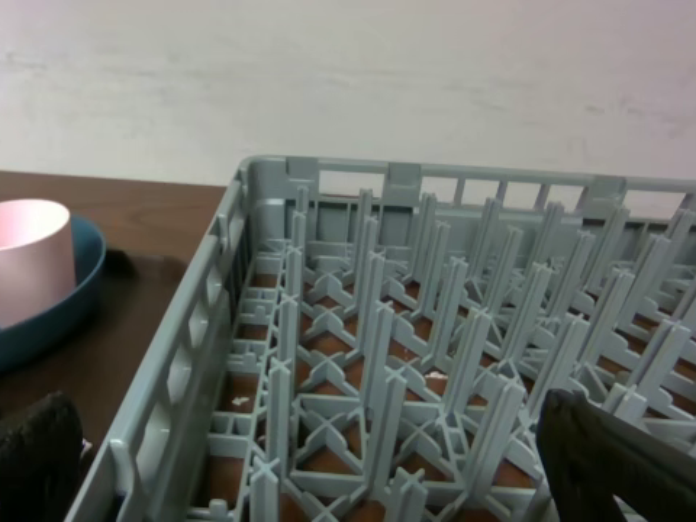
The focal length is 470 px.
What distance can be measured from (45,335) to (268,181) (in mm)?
220

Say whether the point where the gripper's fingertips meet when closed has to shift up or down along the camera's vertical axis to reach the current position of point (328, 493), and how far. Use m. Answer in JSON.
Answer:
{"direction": "down", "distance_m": 0.088}

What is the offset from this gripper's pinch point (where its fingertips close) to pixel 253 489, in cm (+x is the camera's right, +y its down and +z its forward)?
(-2.5, 4.9, 7.5)

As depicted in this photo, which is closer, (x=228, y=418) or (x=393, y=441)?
(x=393, y=441)

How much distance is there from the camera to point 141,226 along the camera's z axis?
50.1 cm

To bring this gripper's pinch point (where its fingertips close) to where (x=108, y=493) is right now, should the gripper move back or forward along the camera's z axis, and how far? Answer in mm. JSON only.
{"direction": "forward", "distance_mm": 62}

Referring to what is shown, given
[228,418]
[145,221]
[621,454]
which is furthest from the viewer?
[145,221]

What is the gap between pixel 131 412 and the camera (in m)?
0.172

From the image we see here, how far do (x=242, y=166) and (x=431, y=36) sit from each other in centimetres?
27.5

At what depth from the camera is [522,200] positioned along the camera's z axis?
61.9 cm

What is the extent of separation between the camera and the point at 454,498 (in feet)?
0.833

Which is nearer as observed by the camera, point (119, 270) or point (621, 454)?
point (621, 454)

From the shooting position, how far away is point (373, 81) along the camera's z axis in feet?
1.795

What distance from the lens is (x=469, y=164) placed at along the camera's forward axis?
0.597 metres

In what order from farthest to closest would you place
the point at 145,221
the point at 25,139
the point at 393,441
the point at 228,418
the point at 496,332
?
1. the point at 25,139
2. the point at 145,221
3. the point at 496,332
4. the point at 228,418
5. the point at 393,441

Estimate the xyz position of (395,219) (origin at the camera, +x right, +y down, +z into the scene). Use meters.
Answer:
(0.043, -0.039, 0.450)

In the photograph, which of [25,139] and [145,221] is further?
[25,139]

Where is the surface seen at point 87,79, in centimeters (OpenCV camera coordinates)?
(-31.9, -22.4, 54.2)

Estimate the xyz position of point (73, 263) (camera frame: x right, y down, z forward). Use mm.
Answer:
(-203, 2, 327)

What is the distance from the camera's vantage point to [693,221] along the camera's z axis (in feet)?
1.519

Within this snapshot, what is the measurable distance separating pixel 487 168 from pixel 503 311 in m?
0.128

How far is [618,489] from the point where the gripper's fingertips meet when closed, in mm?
55

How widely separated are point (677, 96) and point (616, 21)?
0.379ft

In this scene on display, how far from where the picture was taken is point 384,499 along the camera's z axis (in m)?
0.250

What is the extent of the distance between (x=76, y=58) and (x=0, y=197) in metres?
0.193

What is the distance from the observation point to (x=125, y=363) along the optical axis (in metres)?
0.322

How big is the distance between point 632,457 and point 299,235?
0.337 m
